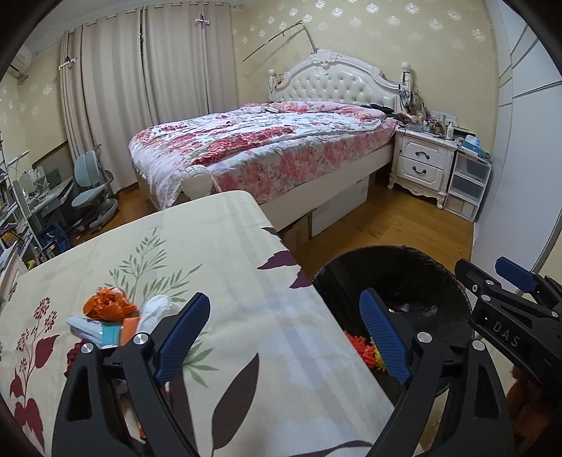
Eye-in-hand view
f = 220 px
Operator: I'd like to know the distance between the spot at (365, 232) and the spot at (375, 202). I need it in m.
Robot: 0.411m.
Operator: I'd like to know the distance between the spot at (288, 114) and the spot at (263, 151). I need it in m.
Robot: 0.893m.
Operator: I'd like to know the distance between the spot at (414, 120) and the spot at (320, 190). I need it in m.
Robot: 1.286m.
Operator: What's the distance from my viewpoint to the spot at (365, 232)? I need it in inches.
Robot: 50.4in.
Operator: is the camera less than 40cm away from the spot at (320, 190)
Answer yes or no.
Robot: No.
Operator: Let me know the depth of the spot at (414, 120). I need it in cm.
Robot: 141.5cm.
